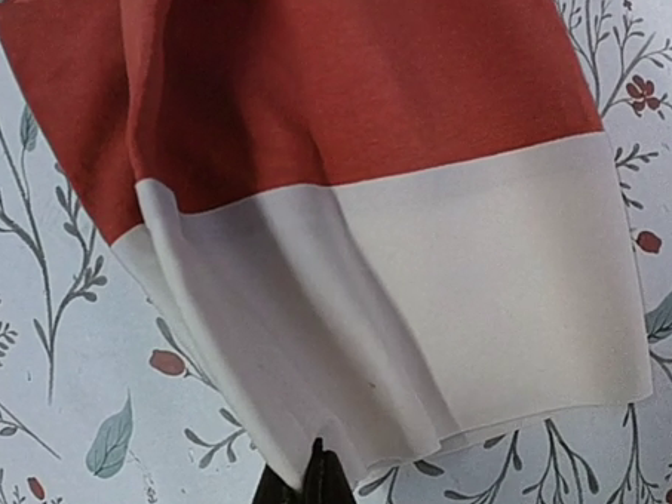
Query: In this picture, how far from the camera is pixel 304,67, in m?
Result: 0.13 m
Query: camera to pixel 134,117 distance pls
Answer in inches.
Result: 5 in
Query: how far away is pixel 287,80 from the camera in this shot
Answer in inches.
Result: 5 in
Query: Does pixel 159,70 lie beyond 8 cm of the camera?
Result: yes
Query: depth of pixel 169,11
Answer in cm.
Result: 12 cm
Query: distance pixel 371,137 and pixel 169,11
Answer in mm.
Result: 67 mm
